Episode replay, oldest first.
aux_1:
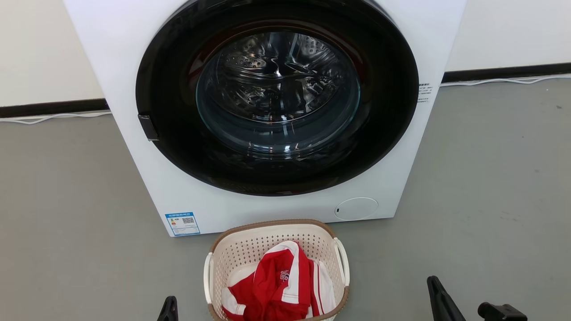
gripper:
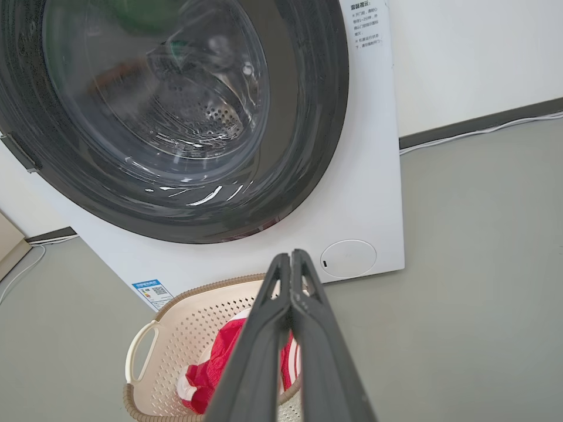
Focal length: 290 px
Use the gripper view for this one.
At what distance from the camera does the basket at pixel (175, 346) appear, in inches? 20.3
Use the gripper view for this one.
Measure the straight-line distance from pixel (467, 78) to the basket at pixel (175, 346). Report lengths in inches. 38.6
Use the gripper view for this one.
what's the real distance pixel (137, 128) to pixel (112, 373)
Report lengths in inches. 21.9
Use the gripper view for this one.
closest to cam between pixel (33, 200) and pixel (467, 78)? pixel (467, 78)
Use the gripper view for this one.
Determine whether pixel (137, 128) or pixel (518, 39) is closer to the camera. pixel (137, 128)
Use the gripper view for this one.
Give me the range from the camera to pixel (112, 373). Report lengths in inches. 25.1
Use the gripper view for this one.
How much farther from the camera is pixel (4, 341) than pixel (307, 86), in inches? 20.3
